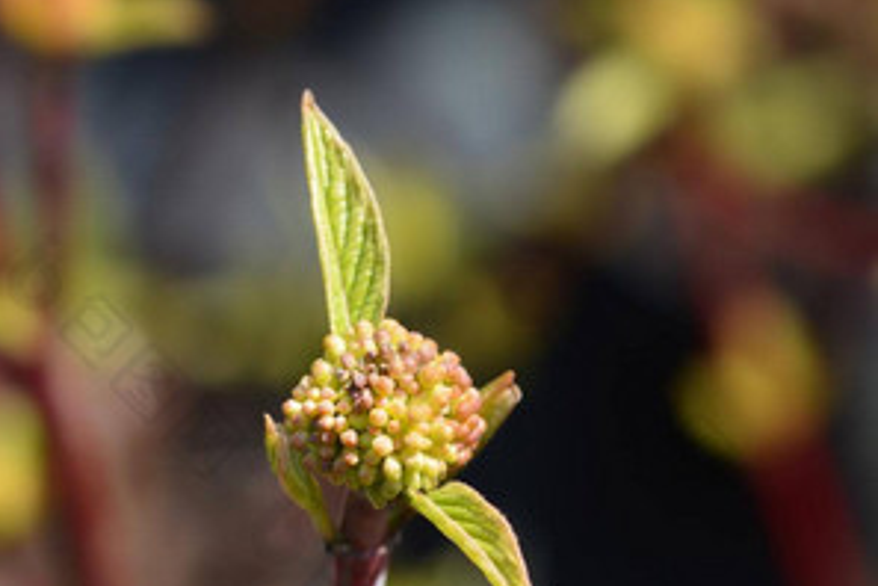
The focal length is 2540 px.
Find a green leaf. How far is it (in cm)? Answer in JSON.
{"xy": [344, 226], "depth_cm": 17.9}
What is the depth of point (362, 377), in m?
0.18
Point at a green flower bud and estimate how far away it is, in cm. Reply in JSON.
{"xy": [385, 412], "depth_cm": 17.5}
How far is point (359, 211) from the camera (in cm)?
17.9
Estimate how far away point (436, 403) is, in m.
0.18
